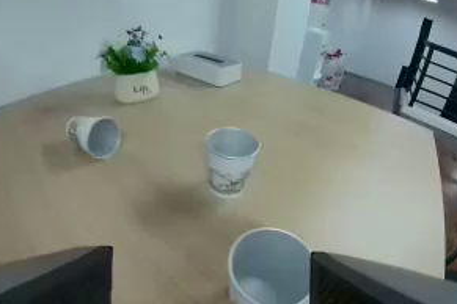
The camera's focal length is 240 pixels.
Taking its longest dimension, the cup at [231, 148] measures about 4in.
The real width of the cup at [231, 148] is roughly 2in.
